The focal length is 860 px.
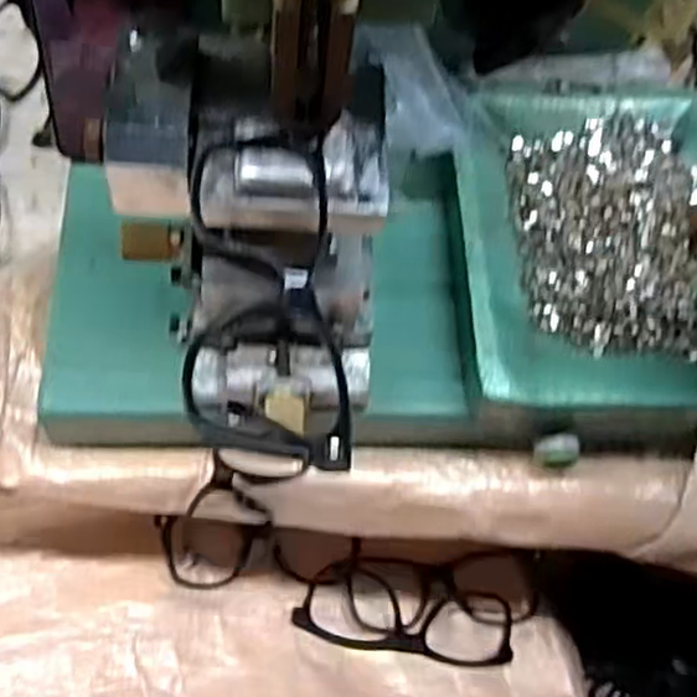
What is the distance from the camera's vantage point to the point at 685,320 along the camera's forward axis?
462mm

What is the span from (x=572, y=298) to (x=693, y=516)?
145 mm

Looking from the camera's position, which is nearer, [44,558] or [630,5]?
[630,5]

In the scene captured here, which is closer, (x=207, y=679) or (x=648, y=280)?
(x=648, y=280)

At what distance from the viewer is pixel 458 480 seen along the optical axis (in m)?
0.477

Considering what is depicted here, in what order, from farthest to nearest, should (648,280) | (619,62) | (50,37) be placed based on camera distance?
(619,62) > (648,280) > (50,37)

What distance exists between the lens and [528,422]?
479 mm

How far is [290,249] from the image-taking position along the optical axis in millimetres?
380

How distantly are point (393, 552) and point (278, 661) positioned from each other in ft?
0.372

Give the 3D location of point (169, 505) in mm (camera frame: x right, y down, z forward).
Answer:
(-100, 87, 476)

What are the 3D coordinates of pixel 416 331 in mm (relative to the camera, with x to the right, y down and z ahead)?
(38, -10, 486)

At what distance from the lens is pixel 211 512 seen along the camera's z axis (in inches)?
18.11

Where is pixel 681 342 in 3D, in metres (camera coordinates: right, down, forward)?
(0.174, -0.003, 0.460)

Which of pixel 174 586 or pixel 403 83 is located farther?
pixel 174 586

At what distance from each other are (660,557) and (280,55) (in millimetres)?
373

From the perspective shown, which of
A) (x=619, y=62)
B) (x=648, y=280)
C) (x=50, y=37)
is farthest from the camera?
(x=619, y=62)

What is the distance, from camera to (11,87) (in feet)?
1.885

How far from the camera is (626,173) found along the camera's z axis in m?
0.499

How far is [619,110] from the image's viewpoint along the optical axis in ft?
1.700

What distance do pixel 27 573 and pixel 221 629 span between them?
0.130m

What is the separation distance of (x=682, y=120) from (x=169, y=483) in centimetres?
37.1

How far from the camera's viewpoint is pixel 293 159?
315 millimetres

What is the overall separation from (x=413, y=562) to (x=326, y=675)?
10.4 cm
